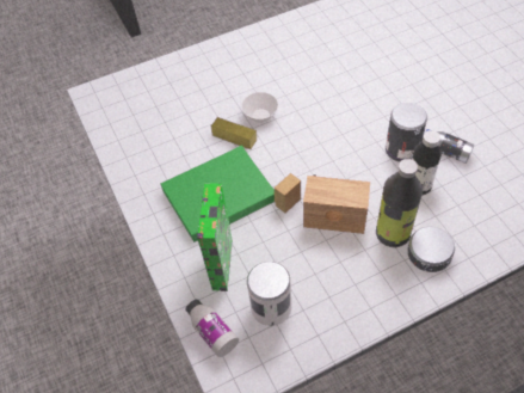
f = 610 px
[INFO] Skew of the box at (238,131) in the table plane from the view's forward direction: 58°
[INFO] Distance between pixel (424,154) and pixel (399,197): 5.7 inches
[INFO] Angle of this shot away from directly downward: 36°
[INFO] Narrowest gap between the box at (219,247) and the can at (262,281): 2.0 inches
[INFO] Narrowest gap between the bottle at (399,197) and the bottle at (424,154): 2.7 inches
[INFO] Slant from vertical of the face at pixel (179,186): 90°
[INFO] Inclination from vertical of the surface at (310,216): 0°
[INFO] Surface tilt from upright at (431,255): 89°
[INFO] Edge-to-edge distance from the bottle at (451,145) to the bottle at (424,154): 2.4 inches
